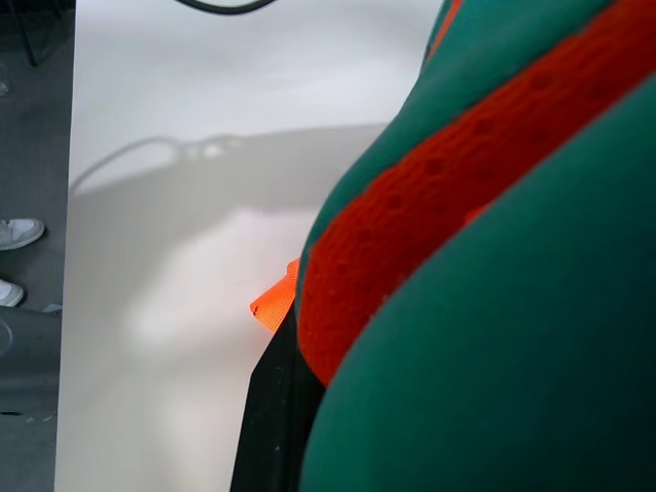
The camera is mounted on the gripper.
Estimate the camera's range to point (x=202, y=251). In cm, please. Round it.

The depth is 28cm.

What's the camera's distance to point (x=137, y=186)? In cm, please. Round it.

About 30cm from the camera.

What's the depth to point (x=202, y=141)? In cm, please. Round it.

Maybe 31cm.

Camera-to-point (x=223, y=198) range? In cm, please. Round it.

Depth: 29cm.

